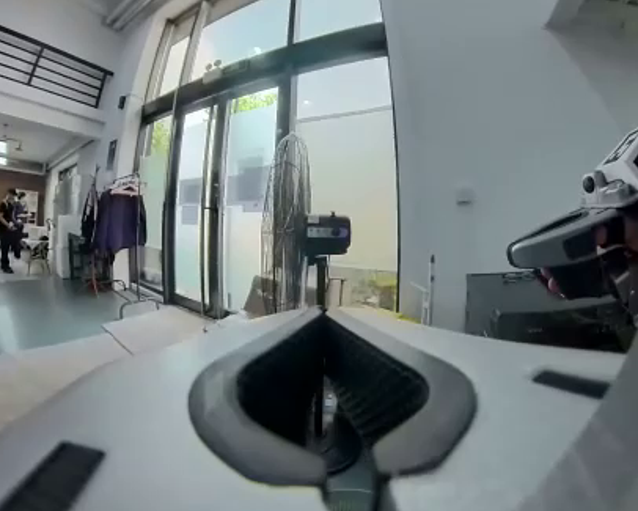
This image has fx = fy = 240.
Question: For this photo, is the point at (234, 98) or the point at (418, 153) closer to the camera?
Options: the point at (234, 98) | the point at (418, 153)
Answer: the point at (418, 153)

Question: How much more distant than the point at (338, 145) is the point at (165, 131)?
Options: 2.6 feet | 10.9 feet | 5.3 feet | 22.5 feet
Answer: 2.6 feet

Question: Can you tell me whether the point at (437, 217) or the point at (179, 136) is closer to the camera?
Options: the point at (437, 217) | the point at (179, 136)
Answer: the point at (437, 217)

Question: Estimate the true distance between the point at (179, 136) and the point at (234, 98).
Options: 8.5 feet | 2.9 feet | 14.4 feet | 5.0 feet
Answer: 2.9 feet

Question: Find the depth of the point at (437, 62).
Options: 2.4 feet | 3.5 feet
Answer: 3.5 feet

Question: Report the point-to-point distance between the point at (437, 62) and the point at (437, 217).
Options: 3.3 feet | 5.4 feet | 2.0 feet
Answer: 3.3 feet

